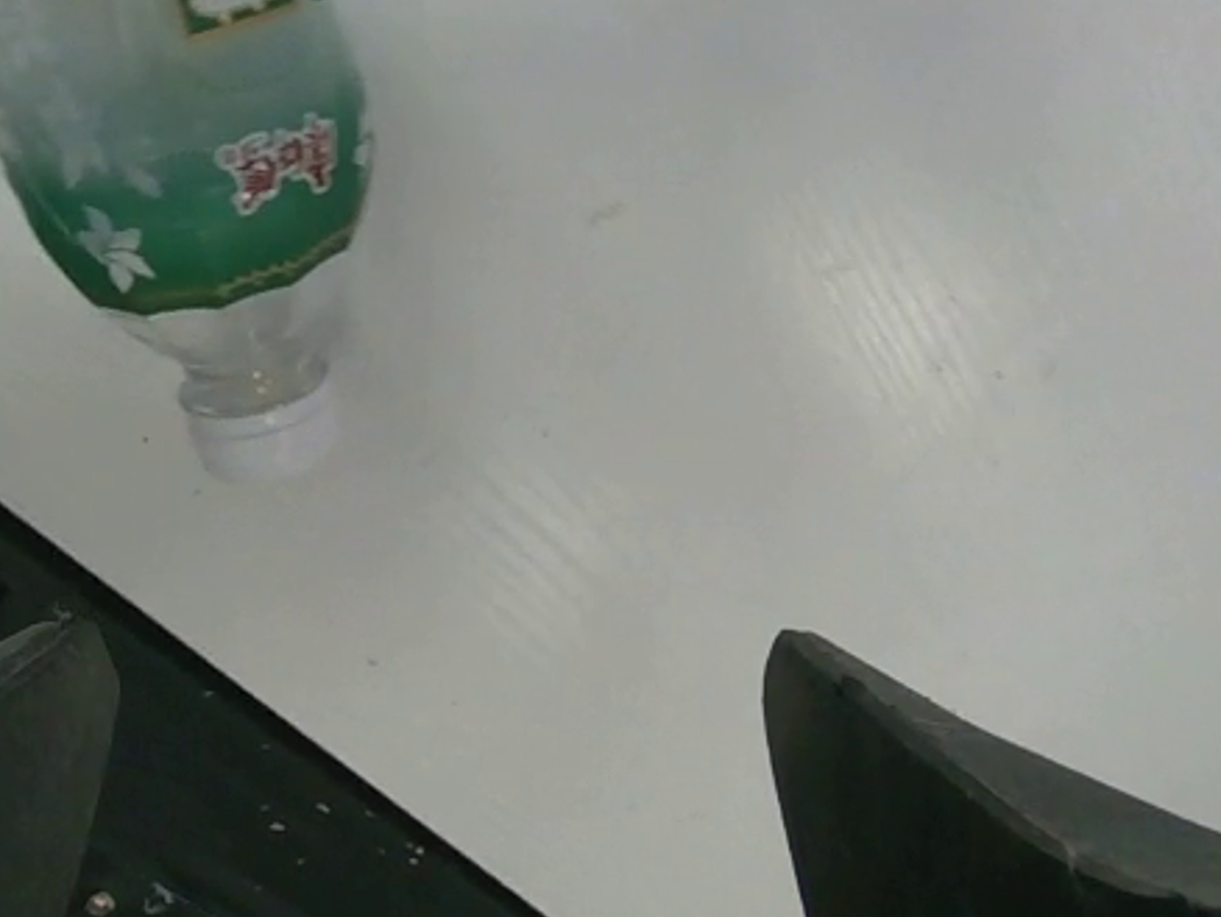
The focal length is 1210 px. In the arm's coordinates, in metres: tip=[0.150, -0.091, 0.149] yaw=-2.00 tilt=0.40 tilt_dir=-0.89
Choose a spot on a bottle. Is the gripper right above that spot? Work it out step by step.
Bottle: at (171, 79)
Going straight down, the gripper lands at: (342, 270)
Error right in the image ≈ -0.029 m
Error up in the image ≈ 0.055 m
Image right, in the arm's axes = (cos(yaw), sin(yaw)) = (cos(-2.00), sin(-2.00)) = (-0.416, -0.909)
Image up, in the arm's axes = (-sin(yaw), cos(yaw)) = (0.909, -0.416)
Move = error right × image right + error up × image up = -0.029 × (-0.416, -0.909) + 0.055 × (0.909, -0.416) = (0.062, 0.003) m
Target = tip + move = (0.150, -0.091) + (0.062, 0.003) = (0.212, -0.088) m
Distance to move = √(0.062² + 0.003²) = 0.062 m
Lined up (within 0.02 m)? 0.062 ≥ 0.02, so no
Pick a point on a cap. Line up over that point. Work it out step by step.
Cap: at (269, 447)
Going straight down, the gripper lands at: (342, 270)
Error right in the image ≈ -0.020 m
Error up in the image ≈ -0.019 m
Image right, in the arm's axes = (cos(yaw), sin(yaw)) = (cos(-2.00), sin(-2.00)) = (-0.416, -0.909)
Image up, in the arm's axes = (-sin(yaw), cos(yaw)) = (0.909, -0.416)
Move = error right × image right + error up × image up = -0.020 × (-0.416, -0.909) + (-0.019) × (0.909, -0.416) = (-0.009, 0.026) m
Target = tip + move = (0.150, -0.091) + (-0.009, 0.026) = (0.141, -0.065) m
Distance to move = √((-0.009)² + 0.026²) = 0.028 m
Already lined up (within 0.02 m)? 0.028 ≥ 0.02, so no
